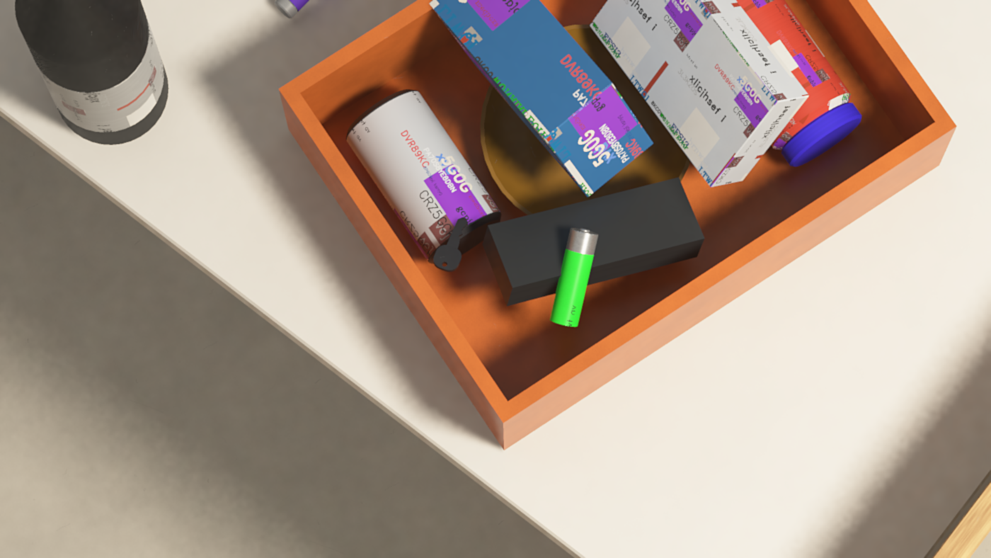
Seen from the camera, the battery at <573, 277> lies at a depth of 2.75 m.
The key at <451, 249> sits 2.79 m from the camera.
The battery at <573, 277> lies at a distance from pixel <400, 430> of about 0.82 m.
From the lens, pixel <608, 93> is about 2.70 m away.
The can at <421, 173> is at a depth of 2.81 m.
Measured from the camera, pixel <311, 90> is 2.78 m away.
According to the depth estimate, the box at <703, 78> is 2.77 m from the camera.
